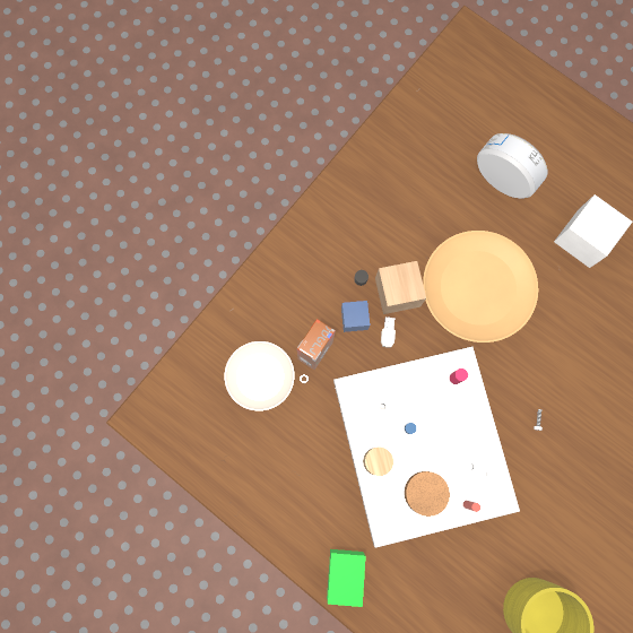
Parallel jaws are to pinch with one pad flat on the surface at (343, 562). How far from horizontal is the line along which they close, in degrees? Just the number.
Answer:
90
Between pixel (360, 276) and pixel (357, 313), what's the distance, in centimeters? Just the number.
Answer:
5
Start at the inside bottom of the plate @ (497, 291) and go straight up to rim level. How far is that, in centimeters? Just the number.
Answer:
1
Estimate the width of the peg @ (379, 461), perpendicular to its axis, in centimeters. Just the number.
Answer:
3
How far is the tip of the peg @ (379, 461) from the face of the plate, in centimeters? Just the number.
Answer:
3
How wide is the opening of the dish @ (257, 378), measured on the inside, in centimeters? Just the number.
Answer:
8
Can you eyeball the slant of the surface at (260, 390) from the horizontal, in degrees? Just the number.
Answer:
0
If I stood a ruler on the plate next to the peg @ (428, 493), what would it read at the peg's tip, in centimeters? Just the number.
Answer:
2
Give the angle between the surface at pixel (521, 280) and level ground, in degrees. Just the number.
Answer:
21
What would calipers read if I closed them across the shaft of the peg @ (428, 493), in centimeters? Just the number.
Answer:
5
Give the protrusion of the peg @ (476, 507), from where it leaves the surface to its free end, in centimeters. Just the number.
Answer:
5
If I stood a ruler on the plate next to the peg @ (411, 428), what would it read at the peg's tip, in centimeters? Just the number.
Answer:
1
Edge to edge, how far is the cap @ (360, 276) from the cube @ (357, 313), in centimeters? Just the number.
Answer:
3
